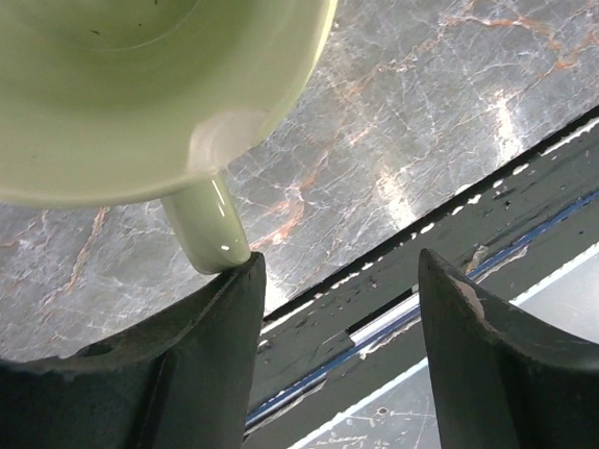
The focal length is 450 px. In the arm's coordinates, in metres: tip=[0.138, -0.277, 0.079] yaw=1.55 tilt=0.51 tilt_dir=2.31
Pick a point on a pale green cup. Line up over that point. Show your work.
Pale green cup: at (103, 68)
Spot straight below the gripper: (281, 169)
Error right in the picture ≈ -0.059 m
Error up in the picture ≈ 0.057 m
Picture right, in the arm's axes = (cos(yaw), sin(yaw)) = (cos(1.55), sin(1.55)) = (0.021, 1.000)
Picture up, in the arm's axes = (-sin(yaw), cos(yaw)) = (-1.000, 0.021)
Move = error right × picture right + error up × picture up = -0.059 × (0.021, 1.000) + 0.057 × (-1.000, 0.021) = (-0.058, -0.058) m
Target = tip + move = (0.138, -0.277) + (-0.058, -0.058) = (0.080, -0.335) m
Length of the move = √((-0.058)² + (-0.058)²) = 0.082 m
Lined up before the move (within 0.02 m)? 0.082 ≥ 0.02, so no
